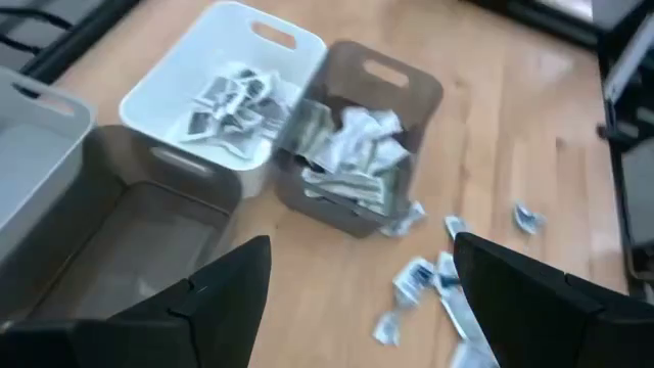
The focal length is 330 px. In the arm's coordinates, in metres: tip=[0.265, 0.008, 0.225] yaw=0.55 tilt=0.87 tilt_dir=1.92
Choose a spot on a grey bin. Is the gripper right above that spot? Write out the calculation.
Grey bin: pixel (119, 205)
Where the gripper would land: (286, 322)
Gap right in the picture ≈ -0.172 m
Gap up in the picture ≈ 0.103 m
Picture right, in the arm's axes = (cos(yaw), sin(yaw)) = (cos(0.55), sin(0.55)) = (0.853, 0.523)
Picture up, in the arm's axes = (-sin(yaw), cos(yaw)) = (-0.523, 0.853)
Move = gap right × picture right + gap up × picture up = -0.172 × (0.853, 0.523) + 0.103 × (-0.523, 0.853) = (-0.201, -0.002) m
Target = tip + move = (0.265, 0.008) + (-0.201, -0.002) = (0.064, 0.006) m
Length of the move = √((-0.201)² + (-0.002)²) = 0.201 m
Lined up (within 0.02 m)? 0.201 ≥ 0.02, so no
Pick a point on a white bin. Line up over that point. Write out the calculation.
White bin: pixel (221, 41)
Where the gripper would land: (286, 322)
Gap right in the picture ≈ -0.103 m
Gap up in the picture ≈ 0.308 m
Picture right, in the arm's axes = (cos(yaw), sin(yaw)) = (cos(0.55), sin(0.55)) = (0.853, 0.523)
Picture up, in the arm's axes = (-sin(yaw), cos(yaw)) = (-0.523, 0.853)
Move = gap right × picture right + gap up × picture up = -0.103 × (0.853, 0.523) + 0.308 × (-0.523, 0.853) = (-0.249, 0.209) m
Target = tip + move = (0.265, 0.008) + (-0.249, 0.209) = (0.016, 0.217) m
Length of the move = √((-0.249)² + 0.209²) = 0.325 m
Lined up already (within 0.02 m)? 0.325 ≥ 0.02, so no
